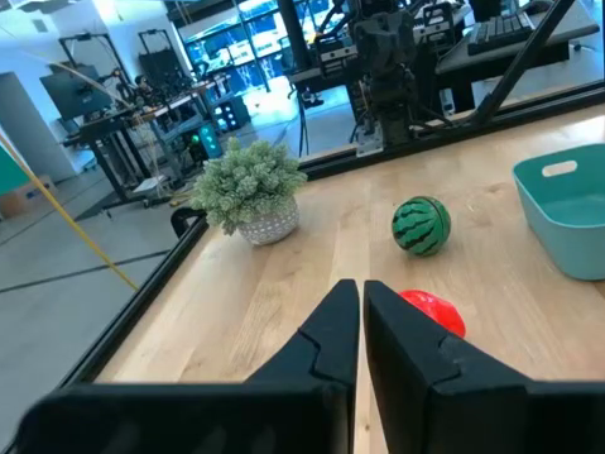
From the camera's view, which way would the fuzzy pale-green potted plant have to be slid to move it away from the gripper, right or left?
left

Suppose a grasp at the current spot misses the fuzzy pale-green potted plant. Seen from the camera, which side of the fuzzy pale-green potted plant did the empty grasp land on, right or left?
right

